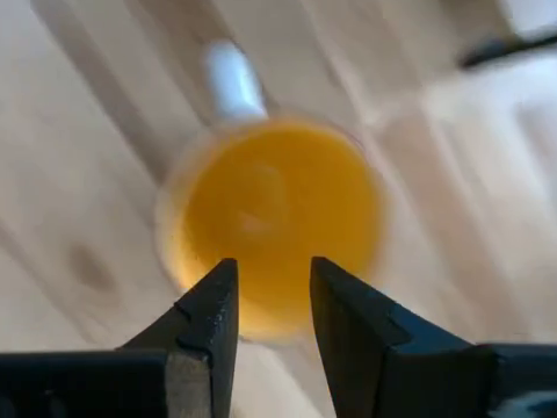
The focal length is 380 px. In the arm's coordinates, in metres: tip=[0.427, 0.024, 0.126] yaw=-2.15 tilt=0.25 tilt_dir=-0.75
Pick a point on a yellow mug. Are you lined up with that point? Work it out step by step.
Yellow mug: pixel (272, 199)
Where the gripper would land: (264, 246)
Error right in the picture ~ 0.003 m
Error up in the picture ~ 0.019 m
Picture right, in the arm's axes = (cos(yaw), sin(yaw)) = (cos(-2.15), sin(-2.15)) = (-0.547, -0.837)
Picture up, in the arm's axes = (-sin(yaw), cos(yaw)) = (0.837, -0.547)
Move = error right * picture right + error up * picture up = 0.003 * (-0.547, -0.837) + 0.019 * (0.837, -0.547) = (0.014, -0.013) m
Goal = tip + move = (0.427, 0.024) + (0.014, -0.013) = (0.441, 0.011) m
Distance to move = sqrt(0.014**2 + (-0.013)**2) = 0.019 m
Lined up (within 0.02 m)? 0.019 < 0.02, so yes
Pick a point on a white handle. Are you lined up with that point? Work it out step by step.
White handle: pixel (232, 79)
Where the gripper would land: (264, 246)
Error right in the picture ~ -0.010 m
Error up in the picture ~ 0.083 m
Picture right, in the arm's axes = (cos(yaw), sin(yaw)) = (cos(-2.15), sin(-2.15)) = (-0.547, -0.837)
Picture up, in the arm's axes = (-sin(yaw), cos(yaw)) = (0.837, -0.547)
Move = error right * picture right + error up * picture up = -0.010 * (-0.547, -0.837) + 0.083 * (0.837, -0.547) = (0.075, -0.037) m
Goal = tip + move = (0.427, 0.024) + (0.075, -0.037) = (0.502, -0.013) m
Distance to move = sqrt(0.075**2 + (-0.037)**2) = 0.084 m
Lined up (within 0.02 m)? 0.084 >= 0.02, so no
